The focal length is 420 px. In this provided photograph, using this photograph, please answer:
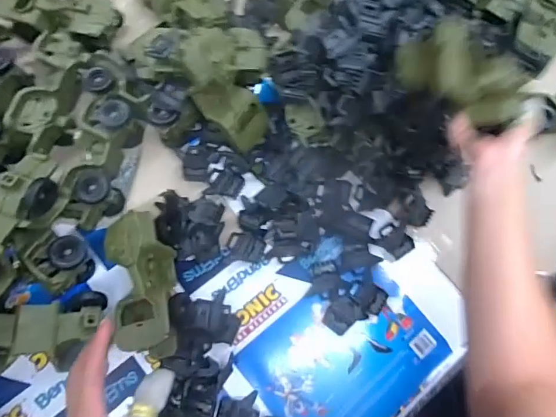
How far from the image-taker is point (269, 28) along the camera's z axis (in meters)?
0.737

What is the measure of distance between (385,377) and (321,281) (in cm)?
16.4

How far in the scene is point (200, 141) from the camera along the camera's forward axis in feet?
2.262

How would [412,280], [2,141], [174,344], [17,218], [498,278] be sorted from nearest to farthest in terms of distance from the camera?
[498,278] < [17,218] < [174,344] < [2,141] < [412,280]

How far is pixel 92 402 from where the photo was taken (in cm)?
34.1

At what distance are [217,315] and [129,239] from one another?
15.7cm

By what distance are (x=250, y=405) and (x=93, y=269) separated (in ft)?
0.965

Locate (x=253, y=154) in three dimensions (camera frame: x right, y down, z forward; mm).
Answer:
(-35, -83, 645)

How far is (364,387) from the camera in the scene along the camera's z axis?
597 mm

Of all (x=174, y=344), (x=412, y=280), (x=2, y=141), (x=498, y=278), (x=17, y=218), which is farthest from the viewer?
(x=412, y=280)

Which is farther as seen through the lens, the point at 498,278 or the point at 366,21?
the point at 366,21

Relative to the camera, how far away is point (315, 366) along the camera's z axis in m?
0.602

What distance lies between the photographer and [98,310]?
1.901ft

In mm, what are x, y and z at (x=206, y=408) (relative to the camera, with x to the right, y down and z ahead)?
(-92, 265, 575)

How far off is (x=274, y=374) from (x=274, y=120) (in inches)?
15.08

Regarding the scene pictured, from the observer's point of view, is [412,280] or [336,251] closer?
[336,251]

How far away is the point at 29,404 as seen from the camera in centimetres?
58.5

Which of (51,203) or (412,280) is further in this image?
(412,280)

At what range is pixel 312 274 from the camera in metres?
0.637

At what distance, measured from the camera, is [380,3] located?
57.3 cm

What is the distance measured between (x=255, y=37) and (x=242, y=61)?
4.9 centimetres

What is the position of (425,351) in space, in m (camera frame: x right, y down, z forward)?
(0.219, 0.211, 0.611)

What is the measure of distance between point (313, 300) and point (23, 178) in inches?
16.04
